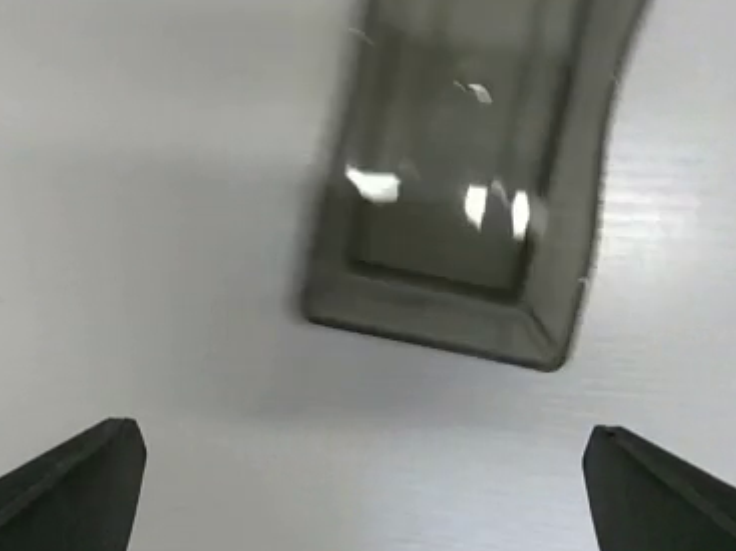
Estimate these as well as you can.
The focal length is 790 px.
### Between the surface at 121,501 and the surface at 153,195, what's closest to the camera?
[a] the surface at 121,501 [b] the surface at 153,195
[a] the surface at 121,501

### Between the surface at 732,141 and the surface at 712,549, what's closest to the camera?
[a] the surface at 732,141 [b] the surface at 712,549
[b] the surface at 712,549

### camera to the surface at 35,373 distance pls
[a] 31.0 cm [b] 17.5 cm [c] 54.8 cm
[a] 31.0 cm

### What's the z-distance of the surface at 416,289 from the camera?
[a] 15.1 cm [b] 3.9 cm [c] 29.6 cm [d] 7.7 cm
[c] 29.6 cm

